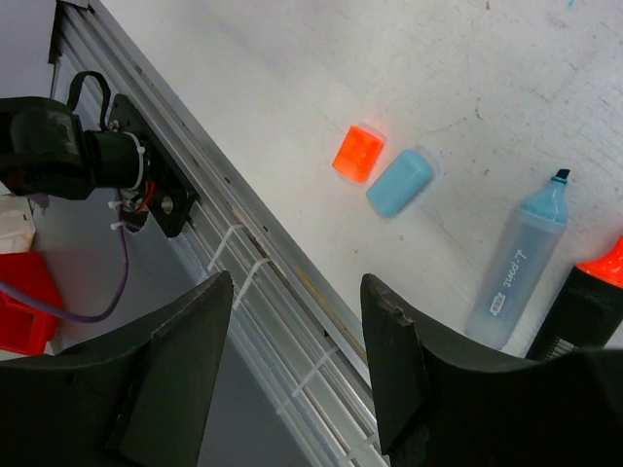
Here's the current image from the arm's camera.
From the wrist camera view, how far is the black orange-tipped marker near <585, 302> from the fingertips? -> 5.5 in
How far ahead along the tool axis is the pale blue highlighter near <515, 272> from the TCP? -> 1.2 in
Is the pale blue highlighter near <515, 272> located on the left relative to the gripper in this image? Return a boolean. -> false
